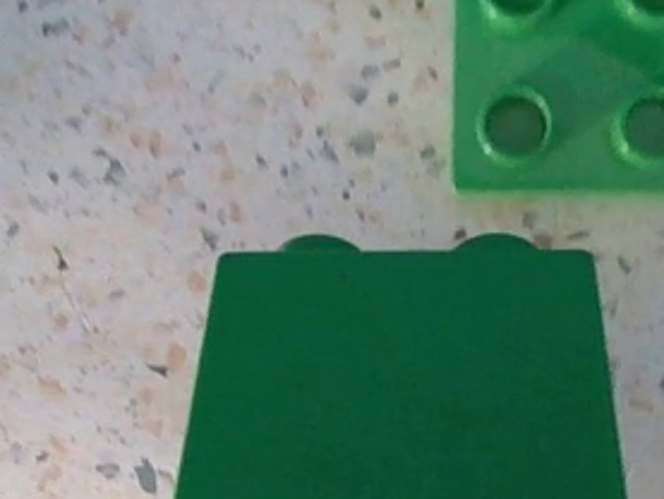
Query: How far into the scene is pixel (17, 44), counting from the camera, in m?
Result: 0.143
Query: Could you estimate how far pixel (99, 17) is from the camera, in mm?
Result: 142
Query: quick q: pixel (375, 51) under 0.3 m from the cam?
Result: yes
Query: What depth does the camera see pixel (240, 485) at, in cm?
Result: 6.4
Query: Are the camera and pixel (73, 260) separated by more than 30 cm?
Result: no
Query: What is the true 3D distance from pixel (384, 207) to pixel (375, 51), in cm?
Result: 2.2
